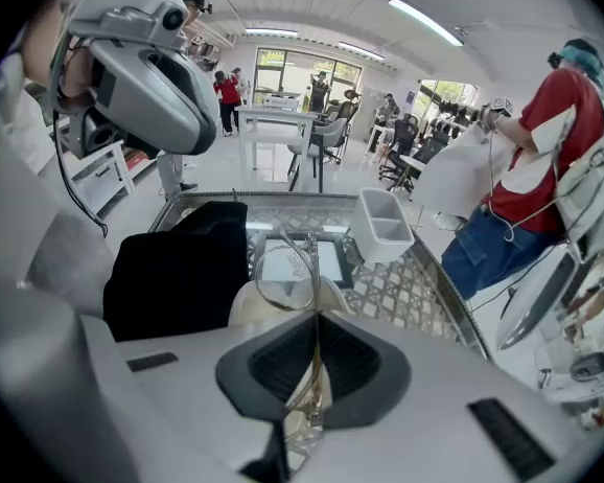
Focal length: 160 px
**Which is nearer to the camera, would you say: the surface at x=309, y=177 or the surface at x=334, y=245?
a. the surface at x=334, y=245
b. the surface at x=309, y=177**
a.

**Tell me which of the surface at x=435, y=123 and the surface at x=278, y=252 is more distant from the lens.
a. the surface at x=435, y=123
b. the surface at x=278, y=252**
a.

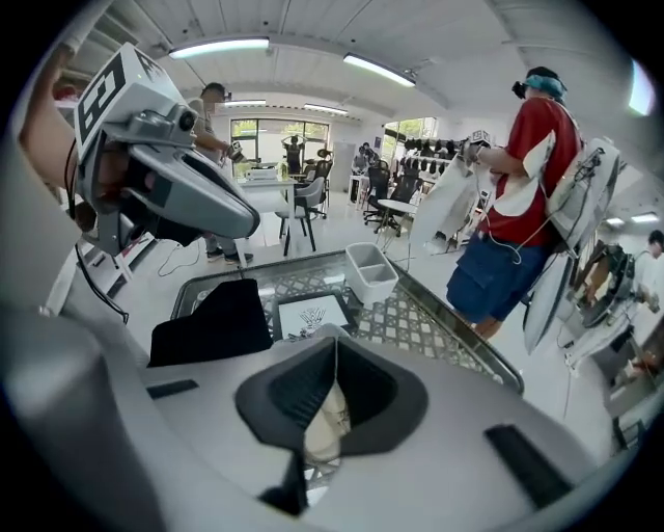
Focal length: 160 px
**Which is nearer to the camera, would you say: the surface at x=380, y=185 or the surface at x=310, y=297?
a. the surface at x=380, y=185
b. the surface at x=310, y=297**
b.

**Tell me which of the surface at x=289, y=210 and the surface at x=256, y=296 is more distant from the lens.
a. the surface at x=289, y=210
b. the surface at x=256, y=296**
a.

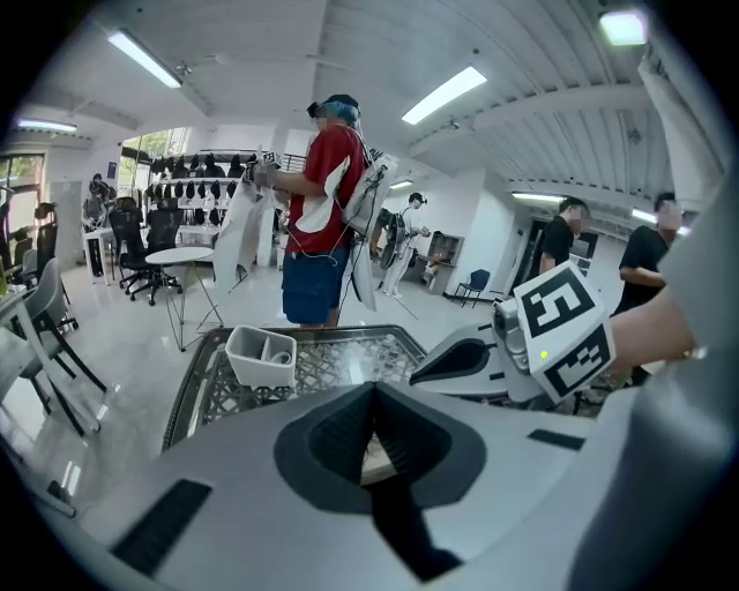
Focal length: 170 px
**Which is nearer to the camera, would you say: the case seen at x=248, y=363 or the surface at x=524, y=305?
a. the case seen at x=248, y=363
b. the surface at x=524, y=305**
b.

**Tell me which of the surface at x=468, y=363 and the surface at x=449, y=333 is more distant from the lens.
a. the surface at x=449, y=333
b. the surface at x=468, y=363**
a.

